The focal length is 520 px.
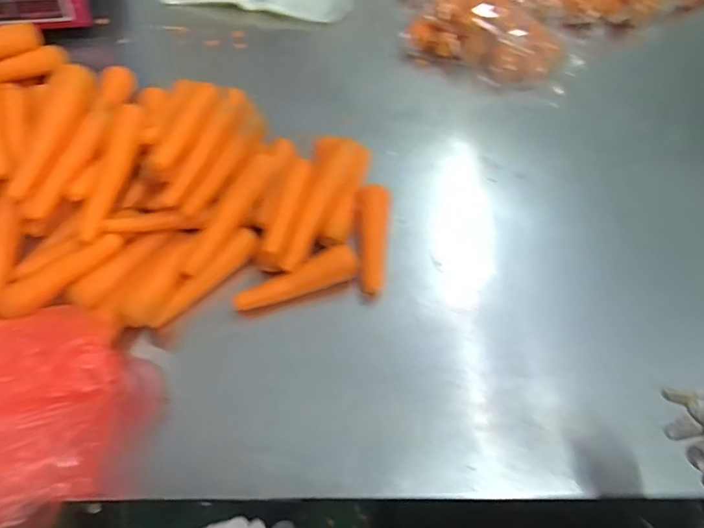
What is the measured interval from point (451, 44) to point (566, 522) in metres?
0.755

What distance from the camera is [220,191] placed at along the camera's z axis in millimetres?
646

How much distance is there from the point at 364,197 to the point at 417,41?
1.075ft

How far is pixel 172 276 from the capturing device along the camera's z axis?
0.621 m

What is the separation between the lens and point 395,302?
0.669 meters

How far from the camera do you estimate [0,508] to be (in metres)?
0.465

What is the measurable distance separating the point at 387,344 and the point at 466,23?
54.4 centimetres

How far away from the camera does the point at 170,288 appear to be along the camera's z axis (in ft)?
2.014

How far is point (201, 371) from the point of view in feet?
1.996

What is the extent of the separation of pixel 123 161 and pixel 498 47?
580 millimetres

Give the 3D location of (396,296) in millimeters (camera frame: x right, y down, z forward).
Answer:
(58, 43, 672)

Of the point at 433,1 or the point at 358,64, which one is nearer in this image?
the point at 433,1

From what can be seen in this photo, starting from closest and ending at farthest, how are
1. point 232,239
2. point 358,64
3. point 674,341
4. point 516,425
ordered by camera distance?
point 516,425, point 232,239, point 674,341, point 358,64

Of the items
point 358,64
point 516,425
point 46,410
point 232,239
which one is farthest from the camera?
point 358,64

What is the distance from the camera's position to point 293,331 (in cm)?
63.7

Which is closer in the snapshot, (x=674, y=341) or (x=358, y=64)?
(x=674, y=341)

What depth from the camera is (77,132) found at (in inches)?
25.68

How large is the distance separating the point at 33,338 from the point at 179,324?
14.9cm

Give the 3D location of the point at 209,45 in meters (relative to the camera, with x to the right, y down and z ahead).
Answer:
(-0.248, -0.381, 0.902)

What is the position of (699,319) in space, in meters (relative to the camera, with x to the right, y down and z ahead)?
(0.513, 0.082, 0.763)

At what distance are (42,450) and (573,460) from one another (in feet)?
1.799

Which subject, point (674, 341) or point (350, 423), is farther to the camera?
point (674, 341)

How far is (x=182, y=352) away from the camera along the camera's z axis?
61.1 centimetres
